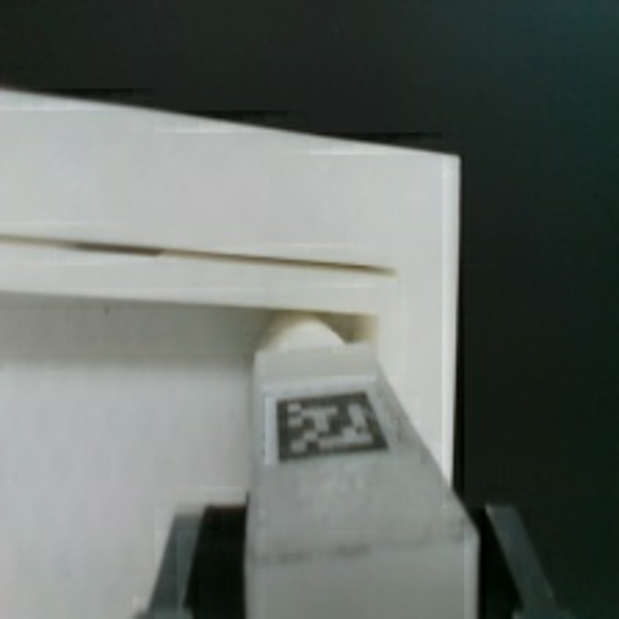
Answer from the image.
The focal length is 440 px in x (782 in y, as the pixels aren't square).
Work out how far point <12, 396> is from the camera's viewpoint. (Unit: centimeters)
Approximately 13.1 cm.
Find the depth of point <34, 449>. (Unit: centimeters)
Approximately 13.3 cm.
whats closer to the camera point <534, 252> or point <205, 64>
Point <205, 64>.
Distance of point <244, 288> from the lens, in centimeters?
Approximately 11.9 cm.
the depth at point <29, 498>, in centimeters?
Approximately 13.3 cm.
